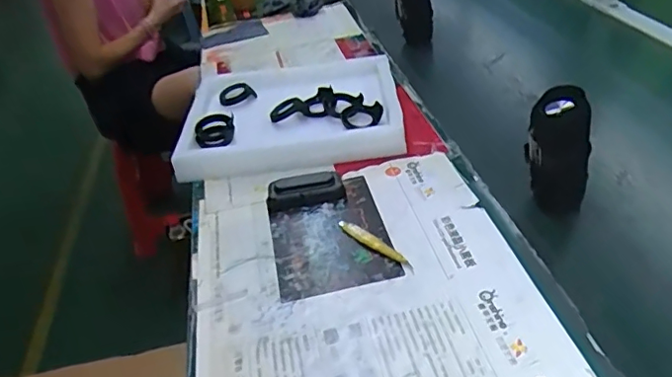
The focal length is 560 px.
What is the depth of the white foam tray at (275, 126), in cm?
95.0
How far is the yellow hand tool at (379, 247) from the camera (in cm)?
68.6
